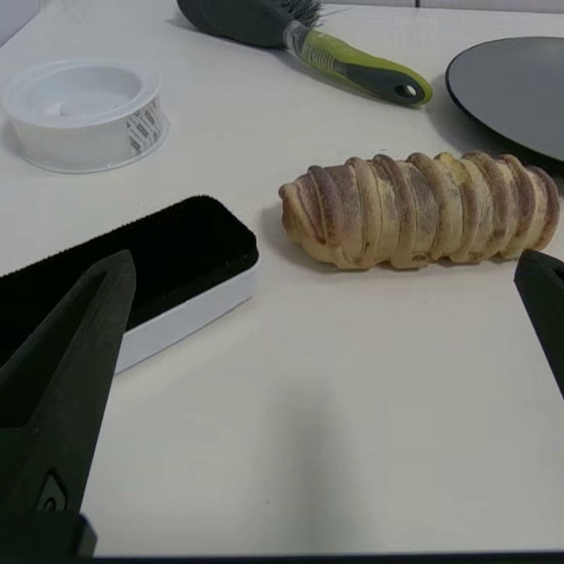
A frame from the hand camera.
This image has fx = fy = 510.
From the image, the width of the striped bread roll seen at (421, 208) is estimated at 61 mm.
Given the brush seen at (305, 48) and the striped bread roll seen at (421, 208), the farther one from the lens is the brush.
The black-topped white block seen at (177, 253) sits 227 mm from the camera.
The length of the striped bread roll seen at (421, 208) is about 144 mm.
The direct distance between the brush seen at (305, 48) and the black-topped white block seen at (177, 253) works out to 279 mm.
